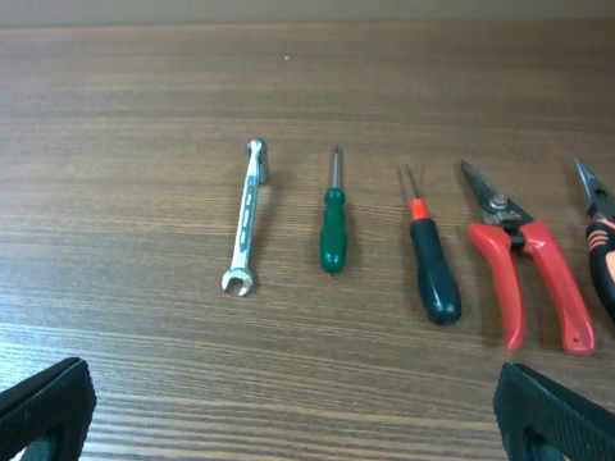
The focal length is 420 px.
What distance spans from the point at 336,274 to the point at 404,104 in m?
0.222

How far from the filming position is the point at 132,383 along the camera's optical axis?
227 millimetres

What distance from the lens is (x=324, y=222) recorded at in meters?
0.291

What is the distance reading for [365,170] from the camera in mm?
347

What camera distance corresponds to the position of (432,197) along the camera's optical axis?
32.3 cm

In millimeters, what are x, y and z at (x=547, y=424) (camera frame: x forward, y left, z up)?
(78, -44, -36)

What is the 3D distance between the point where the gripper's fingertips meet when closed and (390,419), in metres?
0.142

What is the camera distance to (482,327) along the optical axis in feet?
0.816

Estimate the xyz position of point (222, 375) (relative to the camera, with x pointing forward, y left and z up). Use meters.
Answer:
(0.230, 0.048, -0.081)

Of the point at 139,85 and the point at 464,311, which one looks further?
the point at 139,85

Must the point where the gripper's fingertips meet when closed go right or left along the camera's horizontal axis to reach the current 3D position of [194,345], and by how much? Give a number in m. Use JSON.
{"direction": "left", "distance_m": 0.063}

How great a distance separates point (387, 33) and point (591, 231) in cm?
35.7

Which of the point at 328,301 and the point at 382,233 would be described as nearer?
the point at 328,301

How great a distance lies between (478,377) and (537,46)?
43.4 cm

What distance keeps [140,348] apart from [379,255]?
0.163m

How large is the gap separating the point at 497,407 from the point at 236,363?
165mm

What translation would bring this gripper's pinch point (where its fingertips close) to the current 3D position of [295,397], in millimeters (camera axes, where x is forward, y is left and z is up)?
(127, 3, -55)

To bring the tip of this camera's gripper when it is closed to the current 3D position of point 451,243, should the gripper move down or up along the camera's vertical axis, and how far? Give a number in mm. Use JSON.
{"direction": "up", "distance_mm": 25}

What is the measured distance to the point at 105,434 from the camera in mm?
209

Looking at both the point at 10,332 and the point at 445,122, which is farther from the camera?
the point at 445,122

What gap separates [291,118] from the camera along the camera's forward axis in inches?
15.79

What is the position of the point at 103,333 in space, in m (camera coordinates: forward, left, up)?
(0.248, 0.124, -0.063)

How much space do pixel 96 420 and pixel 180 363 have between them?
0.163ft

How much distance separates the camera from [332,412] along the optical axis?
216 mm

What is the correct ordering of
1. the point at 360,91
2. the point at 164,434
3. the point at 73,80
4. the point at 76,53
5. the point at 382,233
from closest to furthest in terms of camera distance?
the point at 164,434, the point at 382,233, the point at 360,91, the point at 73,80, the point at 76,53

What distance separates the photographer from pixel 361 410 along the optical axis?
0.712 ft

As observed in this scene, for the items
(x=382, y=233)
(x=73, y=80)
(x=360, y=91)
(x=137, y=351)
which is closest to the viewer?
(x=137, y=351)
